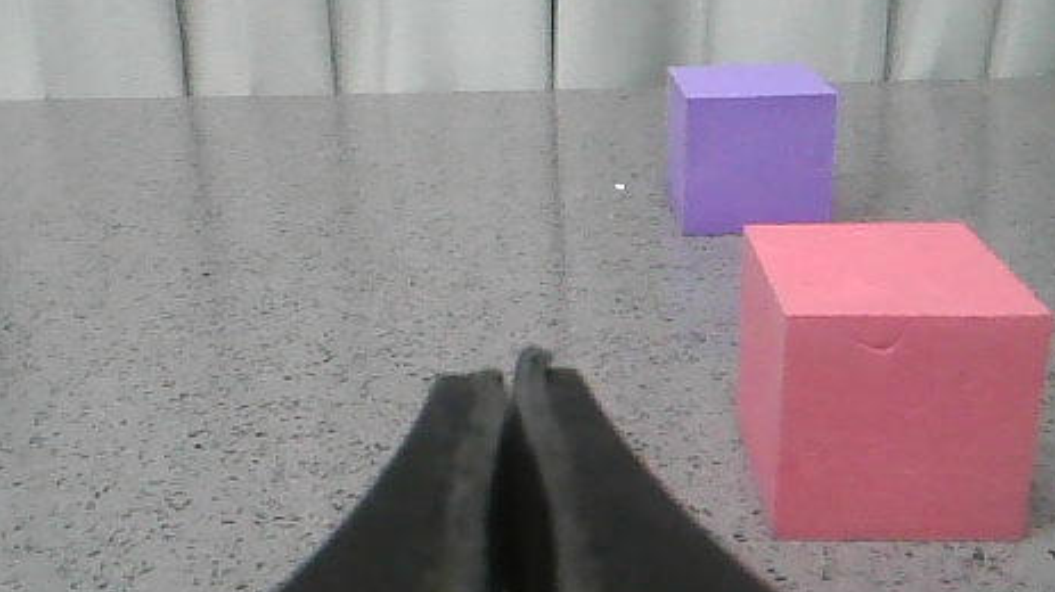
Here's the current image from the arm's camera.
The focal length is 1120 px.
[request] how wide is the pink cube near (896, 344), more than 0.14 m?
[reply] No.
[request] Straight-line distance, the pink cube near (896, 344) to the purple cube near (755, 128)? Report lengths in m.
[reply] Taking depth into account, the pink cube near (896, 344) and the purple cube near (755, 128) are 0.204 m apart.
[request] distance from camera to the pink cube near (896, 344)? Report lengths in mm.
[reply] In this image, the depth of the pink cube near (896, 344) is roughly 258 mm.
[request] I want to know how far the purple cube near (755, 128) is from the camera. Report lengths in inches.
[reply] From where the picture was taken, the purple cube near (755, 128) is about 17.8 in away.
